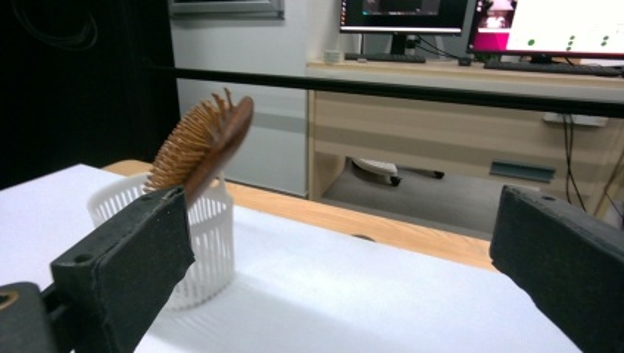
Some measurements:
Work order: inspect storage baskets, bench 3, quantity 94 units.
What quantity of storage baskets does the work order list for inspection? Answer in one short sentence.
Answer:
The work order lists 94 units.
Camera-to-surface at (501, 174) range?
Answer:
approximately 1.28 m
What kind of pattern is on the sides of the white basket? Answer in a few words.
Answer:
Rows of small openings
What's the camera's distance to the basket seen at (202, 243)?
Answer:
approximately 0.28 m
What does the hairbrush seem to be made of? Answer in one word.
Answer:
Wood
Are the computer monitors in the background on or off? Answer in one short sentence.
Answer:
The monitors are on.
